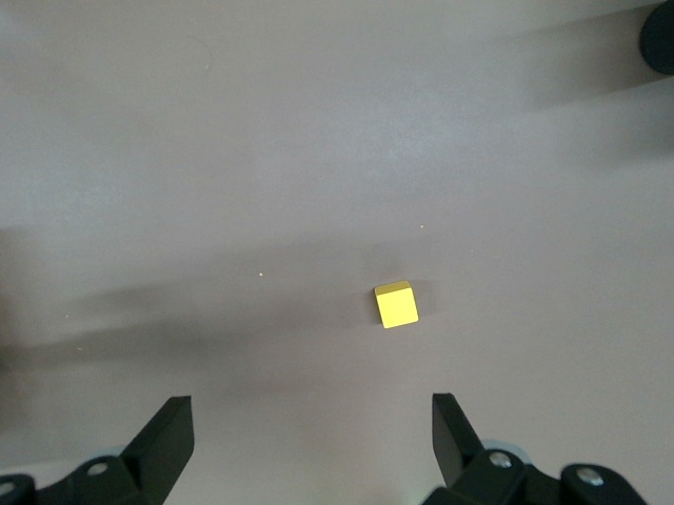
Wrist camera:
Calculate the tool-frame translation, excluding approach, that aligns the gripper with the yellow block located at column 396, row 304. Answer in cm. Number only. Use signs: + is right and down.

(+9.2, +5.5)

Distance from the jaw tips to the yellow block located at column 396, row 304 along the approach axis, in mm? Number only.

389

